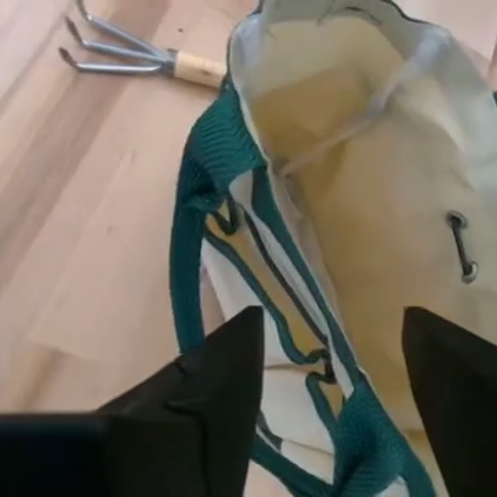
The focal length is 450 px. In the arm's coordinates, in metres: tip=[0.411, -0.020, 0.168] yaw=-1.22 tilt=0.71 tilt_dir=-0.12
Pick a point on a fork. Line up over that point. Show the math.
Fork: at (134, 54)
Going straight down, the gripper lands at: (210, 359)
Offset right in the picture ≈ -0.060 m
Offset up in the picture ≈ 0.185 m
Picture right, in the arm's axes = (cos(yaw), sin(yaw)) = (cos(-1.22), sin(-1.22)) = (0.344, -0.939)
Picture up, in the arm's axes = (-sin(yaw), cos(yaw)) = (0.939, 0.344)
Move = offset right × picture right + offset up × picture up = -0.060 × (0.344, -0.939) + 0.185 × (0.939, 0.344) = (0.153, 0.120) m
Goal = tip + move = (0.411, -0.020) + (0.153, 0.120) = (0.564, 0.100) m
Distance to move = √(0.153² + 0.120²) = 0.194 m
Lined up before the move (within 0.02 m)? 0.194 ≥ 0.02, so no
